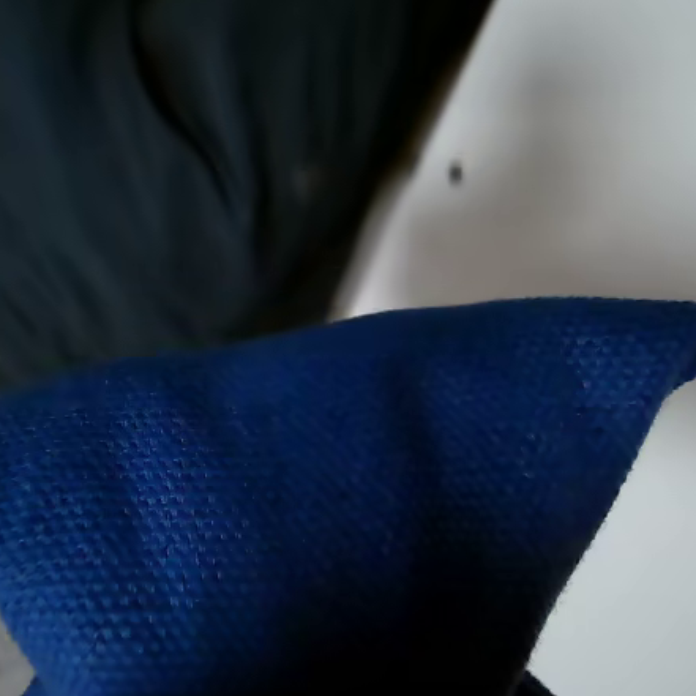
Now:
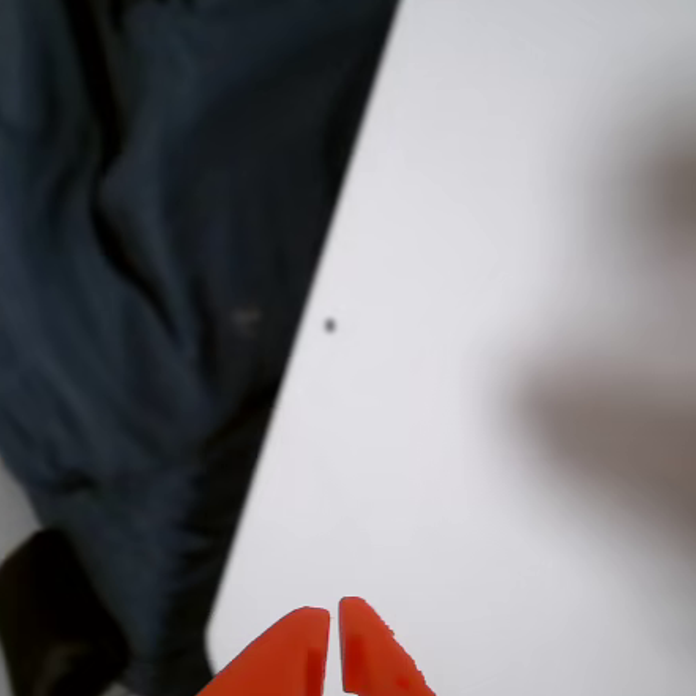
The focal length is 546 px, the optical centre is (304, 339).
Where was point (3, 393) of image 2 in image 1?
[3, 275]
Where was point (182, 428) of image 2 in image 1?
[218, 304]
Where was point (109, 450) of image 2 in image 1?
[134, 331]
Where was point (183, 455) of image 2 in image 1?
[211, 334]
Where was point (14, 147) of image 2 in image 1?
out of view
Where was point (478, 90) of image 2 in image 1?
out of view
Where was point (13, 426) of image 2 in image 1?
[15, 312]
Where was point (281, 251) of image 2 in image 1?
[352, 100]
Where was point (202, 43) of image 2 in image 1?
out of view
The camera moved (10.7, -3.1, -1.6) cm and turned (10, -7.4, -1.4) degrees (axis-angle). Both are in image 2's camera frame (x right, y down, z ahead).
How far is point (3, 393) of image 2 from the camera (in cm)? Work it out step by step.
Same point in image 1: (3, 275)
Lens distortion: small
With the camera's turn undone = (3, 275) rotated by (-10, 7.4, 1.4) degrees = (91, 366)
Disparity in x = 91 - 3 = 88 px
Pixels from centre = 91 - 304 = -213 px
Depth = (focal length * move right - pixels from centre * move ahead) / disparity = (546 * 10.7 - (-213) * (-1.6)) / 88 = (5842.2 - 340.8) / 88 = 5501.4 / 88 = 62.5 cm
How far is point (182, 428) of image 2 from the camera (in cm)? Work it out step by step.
Same point in image 1: (218, 304)
Lens distortion: small
With the camera's turn undone = (218, 304) rotated by (-10, 7.4, 1.4) degrees = (289, 398)
Disparity in x = 289 - 182 = 107 px
Pixels from centre = 289 - 304 = -15 px
Depth = (focal length * move right - pixels from centre * move ahead) / disparity = (546 * 10.7 - (-15) * (-1.6)) / 107 = (5842.2 - 24) / 107 = 5818.2 / 107 = 54.4 cm
